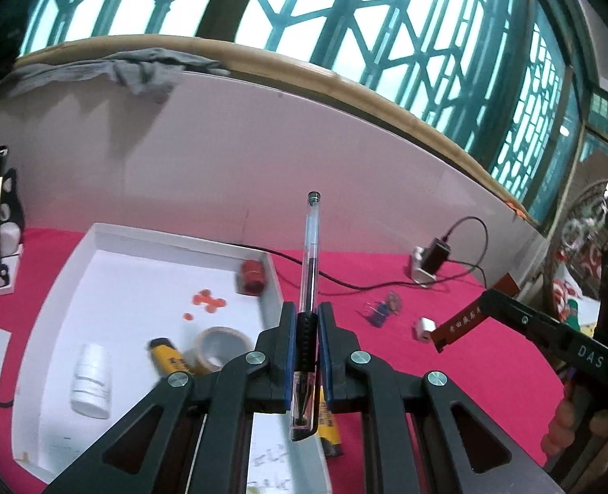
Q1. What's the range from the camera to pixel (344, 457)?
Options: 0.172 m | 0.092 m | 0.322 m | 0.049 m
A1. 0.172 m

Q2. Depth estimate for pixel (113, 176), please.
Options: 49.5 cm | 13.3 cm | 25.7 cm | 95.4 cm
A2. 25.7 cm

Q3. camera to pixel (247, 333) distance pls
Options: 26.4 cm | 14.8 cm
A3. 26.4 cm

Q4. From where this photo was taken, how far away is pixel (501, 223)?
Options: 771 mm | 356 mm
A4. 771 mm

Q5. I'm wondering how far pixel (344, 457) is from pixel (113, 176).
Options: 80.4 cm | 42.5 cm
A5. 42.5 cm

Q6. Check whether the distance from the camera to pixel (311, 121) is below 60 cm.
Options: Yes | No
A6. Yes

